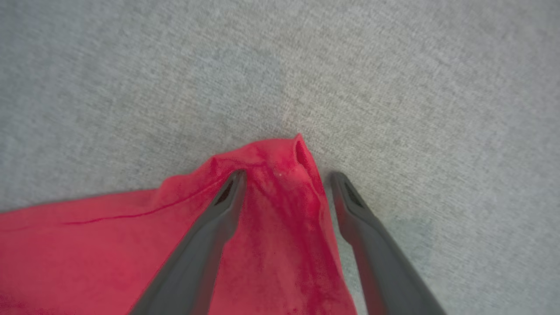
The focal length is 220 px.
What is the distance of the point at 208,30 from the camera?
0.083m

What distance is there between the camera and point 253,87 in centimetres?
8.8

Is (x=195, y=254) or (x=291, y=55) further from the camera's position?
(x=291, y=55)

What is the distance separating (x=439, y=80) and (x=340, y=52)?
0.157 ft

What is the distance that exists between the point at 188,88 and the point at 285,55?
0.136 ft

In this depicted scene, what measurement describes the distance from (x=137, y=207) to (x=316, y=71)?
0.097 m

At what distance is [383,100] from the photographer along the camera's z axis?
9.4cm

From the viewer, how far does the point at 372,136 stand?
0.096 metres

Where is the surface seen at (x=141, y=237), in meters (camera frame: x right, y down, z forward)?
(-0.062, 0.037, 0.095)

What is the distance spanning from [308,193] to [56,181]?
0.363ft

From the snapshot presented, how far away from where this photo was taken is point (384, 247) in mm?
63

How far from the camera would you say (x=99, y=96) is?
0.085 m

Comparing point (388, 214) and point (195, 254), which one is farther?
point (388, 214)

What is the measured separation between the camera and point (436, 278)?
112 mm

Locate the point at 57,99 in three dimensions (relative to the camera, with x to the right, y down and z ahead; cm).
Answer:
(-9.1, -2.3, 8.4)

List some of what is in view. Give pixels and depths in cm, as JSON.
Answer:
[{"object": "garment", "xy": [280, 245], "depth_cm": 10.0}]

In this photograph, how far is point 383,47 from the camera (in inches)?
3.56
